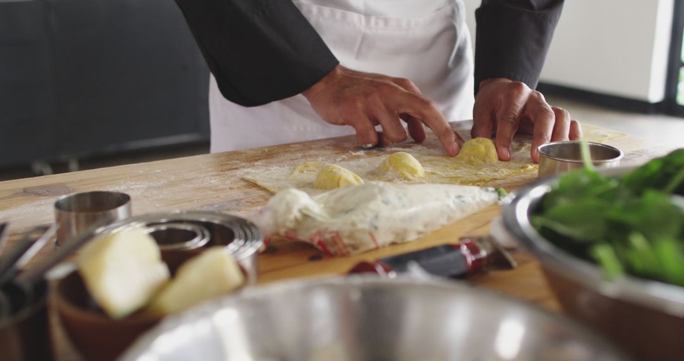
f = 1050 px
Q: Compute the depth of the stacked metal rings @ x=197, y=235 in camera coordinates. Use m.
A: 0.715 m
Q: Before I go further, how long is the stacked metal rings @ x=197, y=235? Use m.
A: 0.113 m
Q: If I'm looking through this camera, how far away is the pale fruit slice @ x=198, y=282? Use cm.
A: 61.6 cm
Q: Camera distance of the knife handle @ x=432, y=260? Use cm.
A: 70.5 cm
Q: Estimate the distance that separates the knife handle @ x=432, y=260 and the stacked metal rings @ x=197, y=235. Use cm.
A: 16.0 cm
